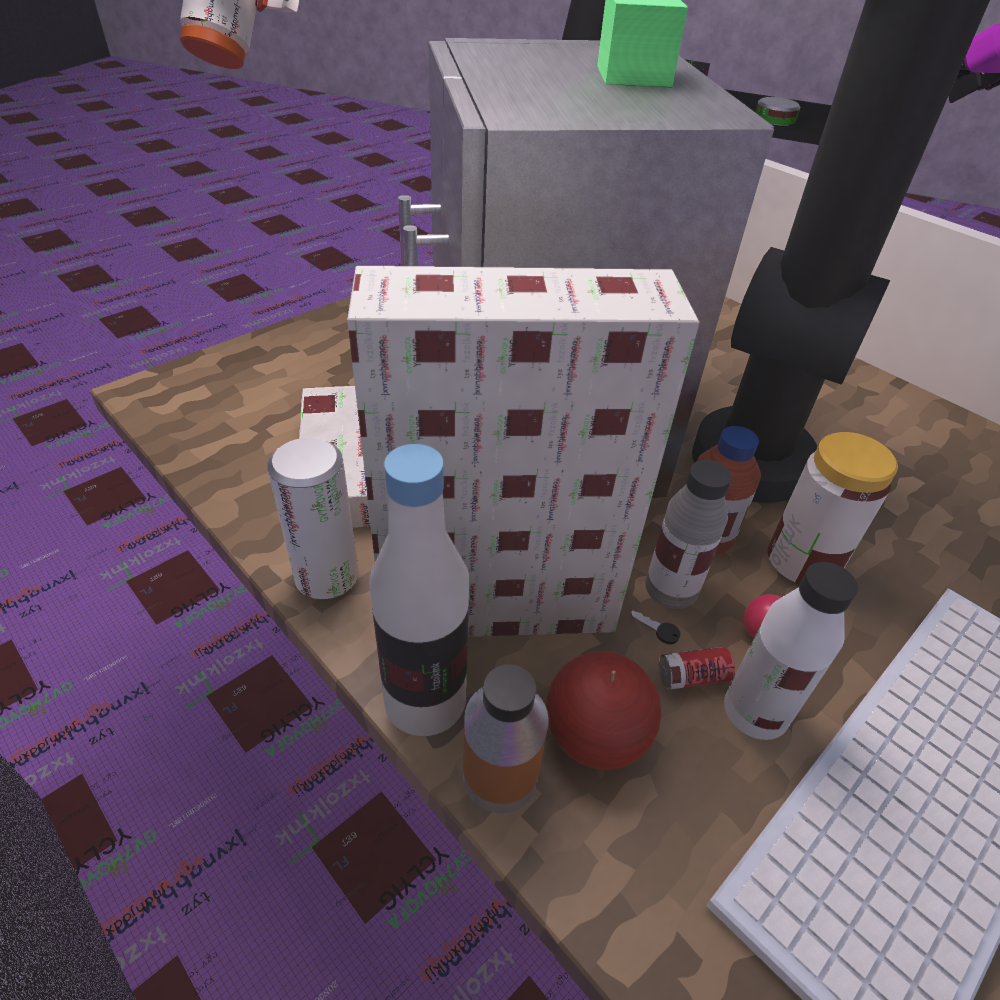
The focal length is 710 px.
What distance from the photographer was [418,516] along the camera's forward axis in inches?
14.65

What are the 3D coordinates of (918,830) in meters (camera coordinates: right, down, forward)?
(0.268, 0.212, 0.457)

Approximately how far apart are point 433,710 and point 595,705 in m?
0.110

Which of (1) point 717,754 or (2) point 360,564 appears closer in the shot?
(1) point 717,754

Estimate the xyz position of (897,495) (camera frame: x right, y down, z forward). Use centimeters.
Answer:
(39.7, -0.4, 71.2)

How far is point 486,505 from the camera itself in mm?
465

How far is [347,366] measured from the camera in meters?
0.827

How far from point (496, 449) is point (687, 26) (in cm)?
322.0

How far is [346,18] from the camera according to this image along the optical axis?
3.363 meters

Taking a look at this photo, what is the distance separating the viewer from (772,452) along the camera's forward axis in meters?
0.678

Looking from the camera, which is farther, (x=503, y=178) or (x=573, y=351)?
(x=503, y=178)

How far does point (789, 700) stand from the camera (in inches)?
18.79

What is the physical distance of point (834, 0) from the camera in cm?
269.8

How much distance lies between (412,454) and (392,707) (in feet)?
0.687

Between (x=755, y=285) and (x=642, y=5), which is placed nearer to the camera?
(x=642, y=5)

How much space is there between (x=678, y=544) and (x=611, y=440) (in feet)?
0.497

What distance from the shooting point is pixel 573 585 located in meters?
0.530
